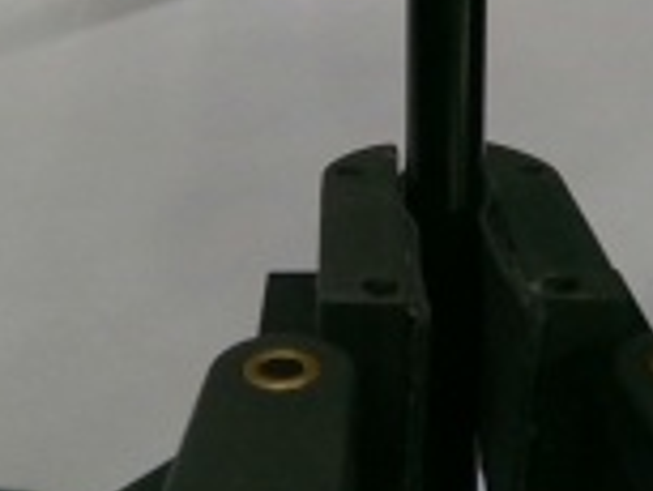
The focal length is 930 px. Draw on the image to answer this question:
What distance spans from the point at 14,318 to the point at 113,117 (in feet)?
0.217

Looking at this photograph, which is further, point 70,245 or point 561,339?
point 70,245

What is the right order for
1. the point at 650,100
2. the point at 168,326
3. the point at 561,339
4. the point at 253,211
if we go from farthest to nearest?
the point at 650,100
the point at 253,211
the point at 168,326
the point at 561,339

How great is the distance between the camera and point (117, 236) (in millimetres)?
221

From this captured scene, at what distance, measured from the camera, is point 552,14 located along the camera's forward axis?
0.296 meters

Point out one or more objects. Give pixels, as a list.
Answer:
- brush (446, 44)

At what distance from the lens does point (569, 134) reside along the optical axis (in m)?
0.260

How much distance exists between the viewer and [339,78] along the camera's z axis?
0.870ft

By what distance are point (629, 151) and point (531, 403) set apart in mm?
198

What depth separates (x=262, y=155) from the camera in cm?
24.2

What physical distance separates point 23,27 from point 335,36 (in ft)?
0.300

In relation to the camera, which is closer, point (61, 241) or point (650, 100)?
point (61, 241)

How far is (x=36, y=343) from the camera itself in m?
0.201

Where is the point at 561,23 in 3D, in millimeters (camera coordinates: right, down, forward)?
(75, -72, 293)

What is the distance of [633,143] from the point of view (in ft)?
0.851

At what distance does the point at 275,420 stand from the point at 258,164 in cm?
17.7

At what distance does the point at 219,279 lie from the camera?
216mm

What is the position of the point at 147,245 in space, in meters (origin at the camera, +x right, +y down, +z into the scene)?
(-0.042, 0.000, 0.221)
